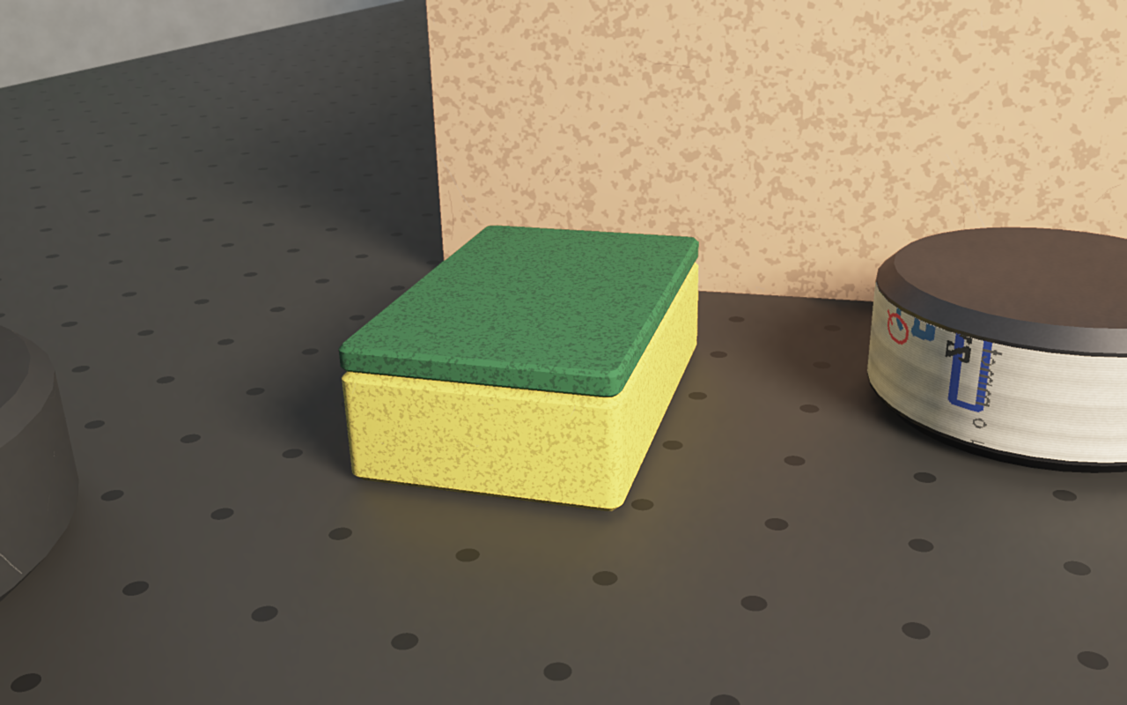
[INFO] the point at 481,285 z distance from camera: 10.9in
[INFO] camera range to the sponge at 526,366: 9.0in
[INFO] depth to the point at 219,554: 8.9in
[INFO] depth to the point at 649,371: 10.0in
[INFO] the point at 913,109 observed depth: 13.0in
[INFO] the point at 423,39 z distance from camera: 40.1in
